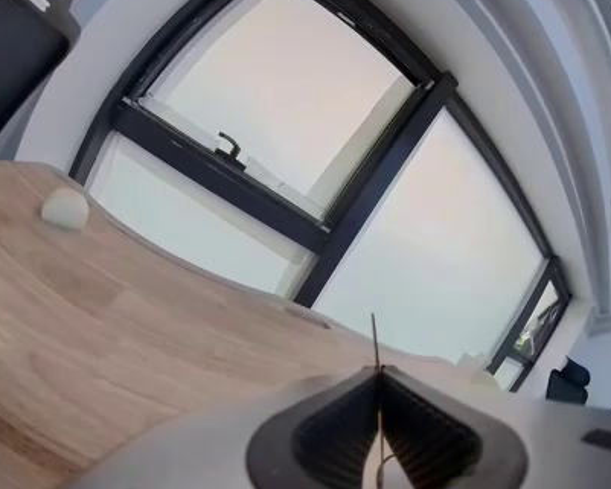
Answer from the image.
Give the 3D distance separating the surface at (175,343) and the surface at (403,276).

93.4cm

Give the 3D distance separating the surface at (331,116) and the surface at (550,378).

202.4cm

Give the 3D distance separating the surface at (477,197) and the surface at (281,317).

111.8cm

closer one? the surface at (281,317) / the surface at (403,276)

the surface at (281,317)

What is the depth value of the surface at (550,378)?

80.7cm

Is the surface at (175,343) less than 31cm out from the lens? (yes/no)

yes

Work out which of the surface at (477,197) and the surface at (331,116) is closer to the camera.

the surface at (331,116)

Check: the surface at (194,249) nearer than 40cm to camera? (yes/no)

no

